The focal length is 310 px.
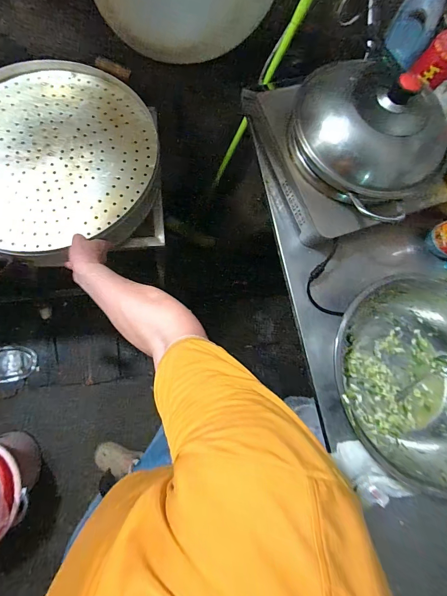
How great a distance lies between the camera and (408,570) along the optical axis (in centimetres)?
73.1

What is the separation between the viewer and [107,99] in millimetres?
687

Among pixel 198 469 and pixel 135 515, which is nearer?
pixel 198 469

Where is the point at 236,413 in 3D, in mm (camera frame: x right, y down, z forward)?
(9, 91, 298)

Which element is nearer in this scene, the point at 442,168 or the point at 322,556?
the point at 322,556

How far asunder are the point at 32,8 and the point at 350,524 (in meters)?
0.999

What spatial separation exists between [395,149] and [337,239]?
20.9 centimetres

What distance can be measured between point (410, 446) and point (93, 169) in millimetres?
892

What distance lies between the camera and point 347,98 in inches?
23.13

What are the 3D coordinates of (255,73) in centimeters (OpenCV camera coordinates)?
(8.8, -64.3, 78.2)

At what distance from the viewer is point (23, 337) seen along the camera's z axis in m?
1.353

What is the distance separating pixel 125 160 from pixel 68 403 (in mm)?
1132

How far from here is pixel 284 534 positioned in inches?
9.03

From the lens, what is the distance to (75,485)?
4.512 ft

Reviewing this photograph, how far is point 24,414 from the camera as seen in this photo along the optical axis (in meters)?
1.343

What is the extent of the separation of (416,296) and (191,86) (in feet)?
2.611

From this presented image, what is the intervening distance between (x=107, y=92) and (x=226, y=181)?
0.539 m

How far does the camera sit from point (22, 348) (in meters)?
1.353

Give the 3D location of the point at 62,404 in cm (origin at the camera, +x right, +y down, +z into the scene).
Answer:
(-69.4, 41.7, 139.8)

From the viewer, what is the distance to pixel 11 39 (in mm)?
609

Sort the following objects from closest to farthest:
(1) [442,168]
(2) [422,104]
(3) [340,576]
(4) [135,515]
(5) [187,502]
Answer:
(3) [340,576], (5) [187,502], (4) [135,515], (2) [422,104], (1) [442,168]

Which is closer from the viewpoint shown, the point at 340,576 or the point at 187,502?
the point at 340,576

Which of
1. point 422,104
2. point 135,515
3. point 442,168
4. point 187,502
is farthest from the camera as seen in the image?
point 442,168
